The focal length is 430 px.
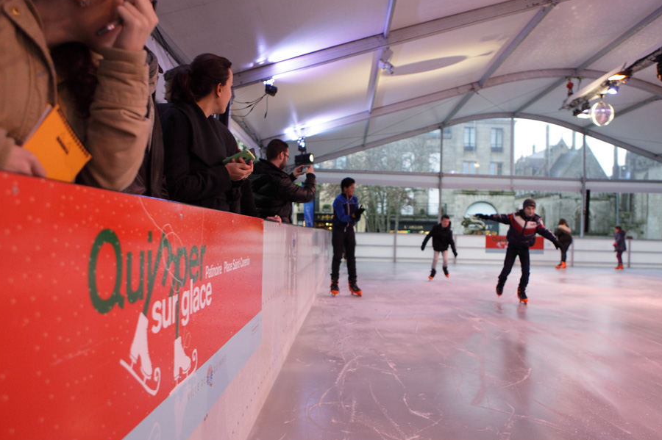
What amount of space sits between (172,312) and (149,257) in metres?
0.17

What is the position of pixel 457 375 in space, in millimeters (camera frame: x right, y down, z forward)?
(734, 906, 2452)

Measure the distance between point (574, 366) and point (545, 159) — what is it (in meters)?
13.6

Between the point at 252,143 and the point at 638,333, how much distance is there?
729cm

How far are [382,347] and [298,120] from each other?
6895 mm

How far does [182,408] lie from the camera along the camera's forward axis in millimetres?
1009

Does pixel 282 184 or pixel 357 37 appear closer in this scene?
pixel 282 184

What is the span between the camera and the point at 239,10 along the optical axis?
4.37 meters

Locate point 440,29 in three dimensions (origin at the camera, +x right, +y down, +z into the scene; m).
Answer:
(1.63, -2.81, 6.33)

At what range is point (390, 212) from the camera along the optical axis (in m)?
14.4

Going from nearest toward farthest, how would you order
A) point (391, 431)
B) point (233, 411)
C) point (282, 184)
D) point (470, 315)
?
point (233, 411), point (391, 431), point (282, 184), point (470, 315)

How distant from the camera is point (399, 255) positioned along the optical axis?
13414 mm

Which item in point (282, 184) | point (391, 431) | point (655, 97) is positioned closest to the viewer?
point (391, 431)

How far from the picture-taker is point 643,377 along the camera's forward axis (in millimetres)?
2441

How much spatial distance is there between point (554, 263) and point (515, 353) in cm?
1165

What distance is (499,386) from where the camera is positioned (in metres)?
2.28

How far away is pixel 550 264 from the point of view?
42.9ft

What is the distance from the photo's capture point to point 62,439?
568 mm

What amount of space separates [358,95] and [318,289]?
4.39 meters

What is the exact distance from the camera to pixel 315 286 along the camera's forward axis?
547 cm

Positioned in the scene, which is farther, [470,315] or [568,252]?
[568,252]

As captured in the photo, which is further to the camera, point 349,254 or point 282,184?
point 349,254

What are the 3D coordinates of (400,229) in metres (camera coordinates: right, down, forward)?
(2.33, 0.32, 14.24)
